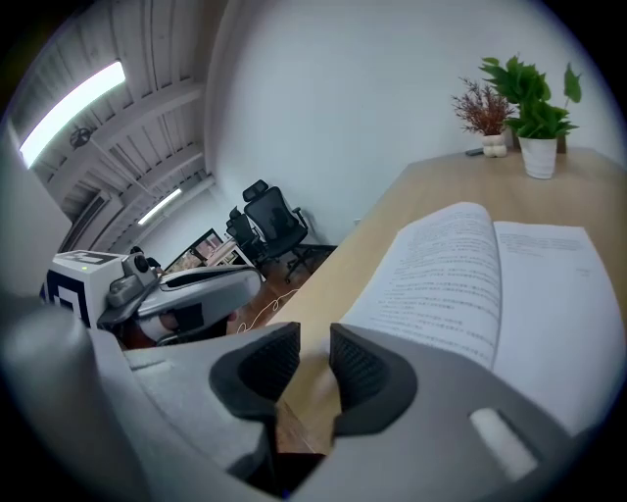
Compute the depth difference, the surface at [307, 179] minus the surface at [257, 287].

About 1.22 m further away.

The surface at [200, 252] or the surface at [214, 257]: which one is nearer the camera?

Closer: the surface at [214, 257]

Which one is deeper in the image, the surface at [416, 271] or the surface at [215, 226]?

The farther one is the surface at [215, 226].

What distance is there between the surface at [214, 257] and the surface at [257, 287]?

Estimated: 2.31 m.

